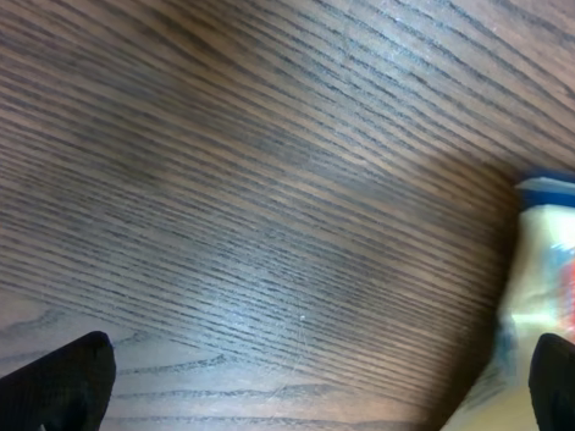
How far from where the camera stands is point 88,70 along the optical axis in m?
0.12

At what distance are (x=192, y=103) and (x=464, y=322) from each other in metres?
0.14

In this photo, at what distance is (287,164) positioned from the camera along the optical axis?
136 mm

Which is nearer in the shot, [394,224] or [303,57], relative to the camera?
[303,57]

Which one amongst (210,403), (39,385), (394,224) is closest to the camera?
(39,385)

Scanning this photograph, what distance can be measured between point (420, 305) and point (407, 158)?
0.204ft

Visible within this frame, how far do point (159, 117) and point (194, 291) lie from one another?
6.3 cm

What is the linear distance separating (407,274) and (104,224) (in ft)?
0.37

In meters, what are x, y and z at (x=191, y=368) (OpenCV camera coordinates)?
(-0.038, 0.061, 0.162)

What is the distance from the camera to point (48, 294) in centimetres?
14.8

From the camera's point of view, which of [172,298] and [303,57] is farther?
[172,298]

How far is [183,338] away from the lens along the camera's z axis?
15.7 cm

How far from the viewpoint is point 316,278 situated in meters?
0.15

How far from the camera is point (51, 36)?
12.0 centimetres

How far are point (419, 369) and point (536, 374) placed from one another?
0.09 meters

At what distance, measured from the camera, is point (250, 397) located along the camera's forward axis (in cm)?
16.9

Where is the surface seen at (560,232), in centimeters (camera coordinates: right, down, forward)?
(10.4, 0.6, 14.2)

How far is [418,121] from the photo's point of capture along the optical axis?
5.24 inches

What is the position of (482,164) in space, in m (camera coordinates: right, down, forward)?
(0.071, -0.019, 0.139)

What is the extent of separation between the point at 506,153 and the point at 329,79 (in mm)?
70

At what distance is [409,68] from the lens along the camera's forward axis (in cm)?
12.7

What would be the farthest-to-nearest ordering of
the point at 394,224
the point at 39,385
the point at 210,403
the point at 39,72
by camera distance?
the point at 210,403
the point at 394,224
the point at 39,72
the point at 39,385

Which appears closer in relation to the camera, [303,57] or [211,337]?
[303,57]
